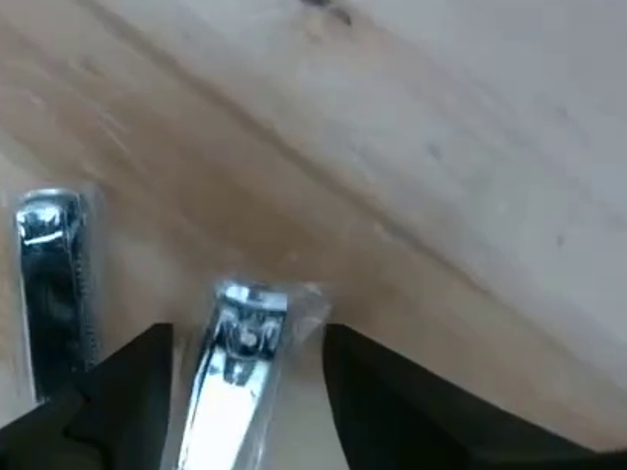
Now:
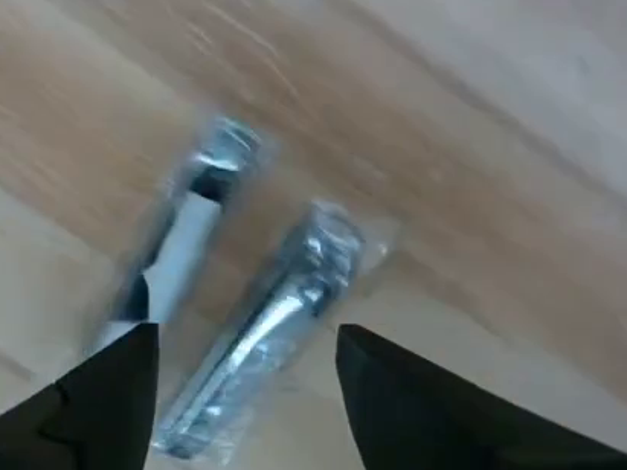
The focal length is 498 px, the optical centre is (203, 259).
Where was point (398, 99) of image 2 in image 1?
[250, 175]
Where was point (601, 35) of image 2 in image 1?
[451, 116]
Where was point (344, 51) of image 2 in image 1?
[189, 123]
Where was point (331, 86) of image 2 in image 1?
[179, 159]
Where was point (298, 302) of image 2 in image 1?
hidden
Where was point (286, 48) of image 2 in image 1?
[127, 118]
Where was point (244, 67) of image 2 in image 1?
[85, 138]
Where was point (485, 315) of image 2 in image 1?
hidden
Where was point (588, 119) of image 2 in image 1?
[444, 199]
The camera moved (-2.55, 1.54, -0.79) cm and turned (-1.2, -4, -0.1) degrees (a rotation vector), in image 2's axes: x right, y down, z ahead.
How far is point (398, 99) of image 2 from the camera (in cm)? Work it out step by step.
In image 1: (250, 175)
Lens distortion: small
Without the rotation = (250, 175) rotated by (1.2, 4, 0.1) degrees = (286, 164)
Disparity in x = 286 - 398 = -112 px
Pixels from centre = 286 - 203 = 83 px
Depth = (focal length * move right - pixels from centre * move ahead) / disparity = (498 * (-2.55) - 83 * (-0.79)) / (-112) = (-1269.9 - (-65.57)) / (-112) = -1204.33 / (-112) = 10.8 cm
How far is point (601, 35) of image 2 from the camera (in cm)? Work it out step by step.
In image 1: (451, 116)
Lens distortion: small
Without the rotation = (451, 116) rotated by (1.2, 4, 0.1) degrees = (498, 99)
Disparity in x = 498 - 601 = -103 px
Pixels from centre = 498 - 203 = 295 px
Depth = (focal length * move right - pixels from centre * move ahead) / disparity = (498 * (-2.55) - 295 * (-0.79)) / (-103) = (-1269.9 - (-233.05)) / (-103) = -1036.85 / (-103) = 10.1 cm
